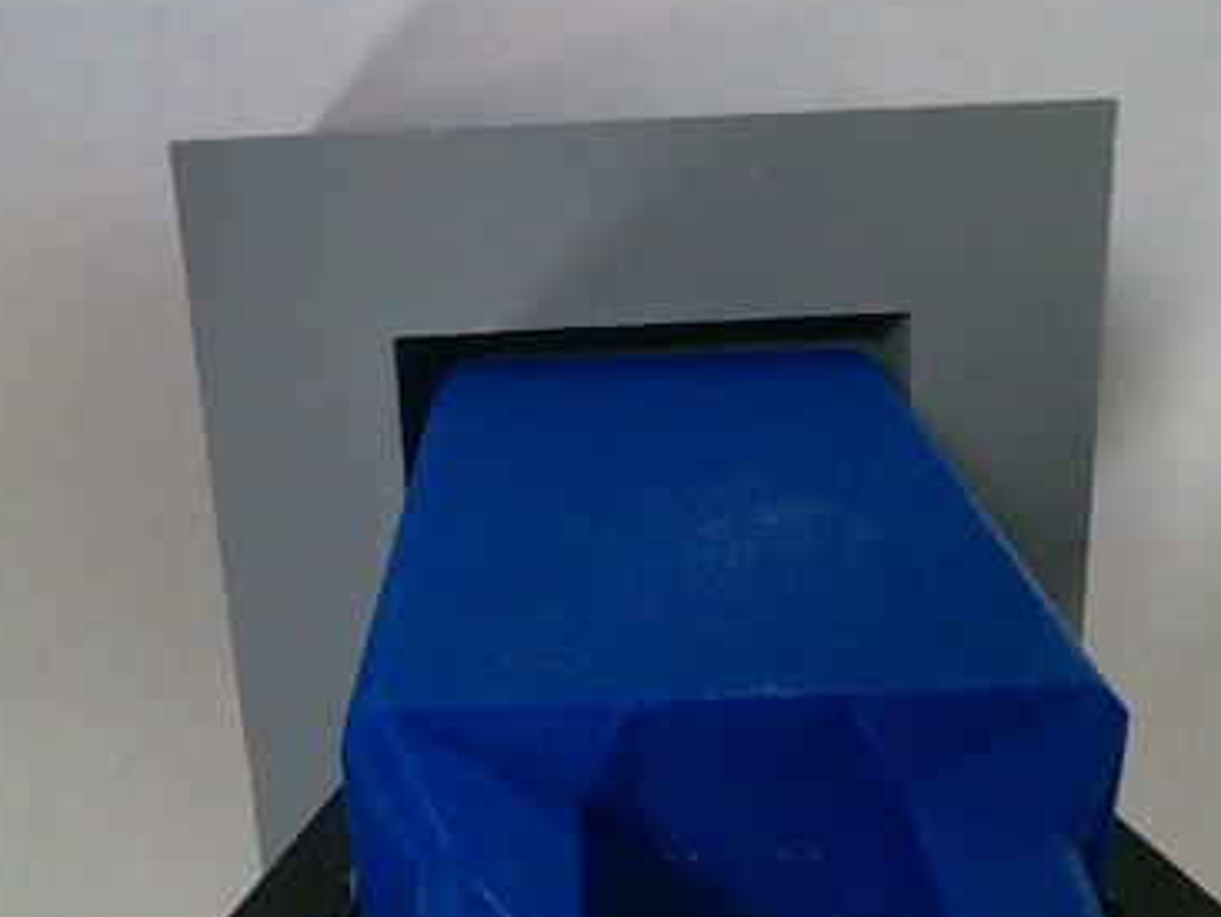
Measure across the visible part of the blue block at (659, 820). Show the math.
True size ≈ 4.2 cm
Opposite edges: (351, 820), (1109, 820)
Apparent size = 1109 − 351 = 758 px
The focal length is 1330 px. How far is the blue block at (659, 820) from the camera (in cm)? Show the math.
Depth = focal length × true size ÷ apparent size = 1330 × 4.2 ÷ 758 = 7.4 cm
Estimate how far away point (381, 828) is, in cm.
7.3
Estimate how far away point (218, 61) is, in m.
0.198
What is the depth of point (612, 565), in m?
0.086
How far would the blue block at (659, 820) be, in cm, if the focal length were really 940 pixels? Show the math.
Depth = focal length × true size ÷ apparent size = 940 × 4.2 ÷ 758 = 5.2 cm
